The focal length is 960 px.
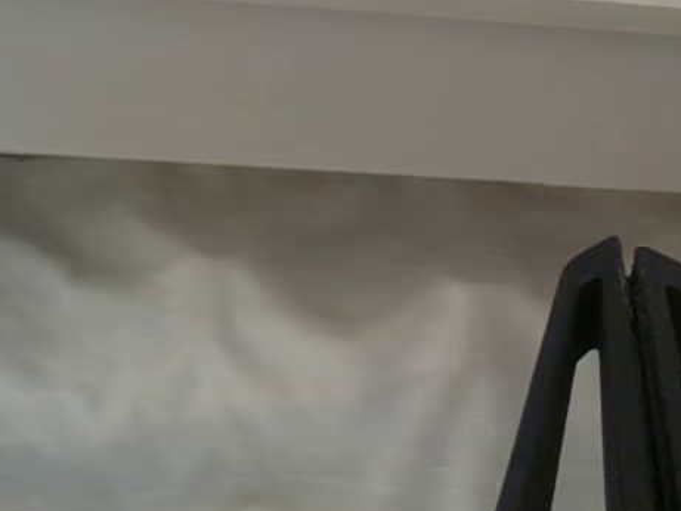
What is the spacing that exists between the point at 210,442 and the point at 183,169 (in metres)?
0.212

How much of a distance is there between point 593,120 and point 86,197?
45.8 cm

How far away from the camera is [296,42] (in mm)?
456

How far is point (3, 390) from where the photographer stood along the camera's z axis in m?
0.765

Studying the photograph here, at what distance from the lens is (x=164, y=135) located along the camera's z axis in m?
0.502

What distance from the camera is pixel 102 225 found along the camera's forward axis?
774mm

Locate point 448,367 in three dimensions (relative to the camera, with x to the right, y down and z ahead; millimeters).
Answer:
(80, 80, 697)

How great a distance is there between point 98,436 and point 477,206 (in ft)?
1.097

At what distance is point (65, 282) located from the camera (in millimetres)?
759

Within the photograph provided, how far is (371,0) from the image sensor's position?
43.7 cm

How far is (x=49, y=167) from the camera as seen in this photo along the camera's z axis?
829mm

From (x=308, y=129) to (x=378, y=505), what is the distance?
356 mm

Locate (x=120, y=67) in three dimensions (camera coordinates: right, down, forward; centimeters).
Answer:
(-9.6, -8.5, 47.8)

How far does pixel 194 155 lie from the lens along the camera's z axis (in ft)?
1.670

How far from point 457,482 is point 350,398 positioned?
10.2 cm

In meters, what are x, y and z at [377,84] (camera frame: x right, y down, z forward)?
(0.020, -0.080, 0.464)

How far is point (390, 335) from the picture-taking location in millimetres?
701
